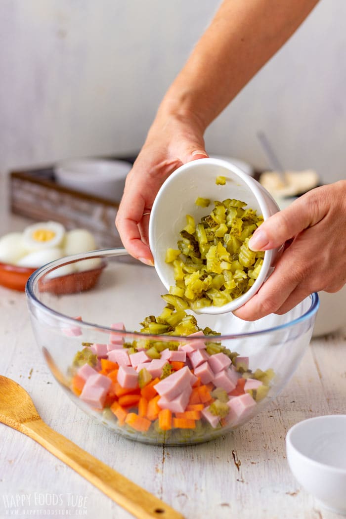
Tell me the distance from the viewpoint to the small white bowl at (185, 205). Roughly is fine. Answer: 856 millimeters.
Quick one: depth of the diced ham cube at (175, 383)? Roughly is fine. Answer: 714 millimeters.
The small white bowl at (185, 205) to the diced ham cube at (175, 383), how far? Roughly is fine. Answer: 204 millimeters.
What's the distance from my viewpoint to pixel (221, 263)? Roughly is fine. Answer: 803 millimeters.
